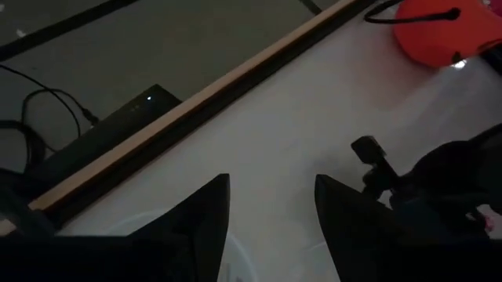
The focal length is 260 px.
> In gripper coordinates, how is the orange bucket at (447, 30) offset from the fingertips? Round it. Spell it out.
right by twenty-nine centimetres / up by nine centimetres / forward by thirty-two centimetres
